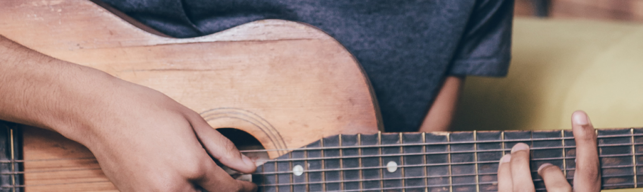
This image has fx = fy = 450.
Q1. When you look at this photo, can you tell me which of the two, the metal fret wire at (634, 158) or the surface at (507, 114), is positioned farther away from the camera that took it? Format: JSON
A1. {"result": "surface at (507, 114)"}

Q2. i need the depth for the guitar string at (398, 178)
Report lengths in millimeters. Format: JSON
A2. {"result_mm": 389}

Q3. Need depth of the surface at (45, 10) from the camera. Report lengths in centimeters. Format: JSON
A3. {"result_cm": 38.7}

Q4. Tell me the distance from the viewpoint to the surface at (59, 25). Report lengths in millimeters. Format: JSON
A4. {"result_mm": 387}

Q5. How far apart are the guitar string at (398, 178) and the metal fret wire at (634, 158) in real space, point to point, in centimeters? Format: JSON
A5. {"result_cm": 21.4}

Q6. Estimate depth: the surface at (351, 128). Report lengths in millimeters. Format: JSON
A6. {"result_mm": 393}

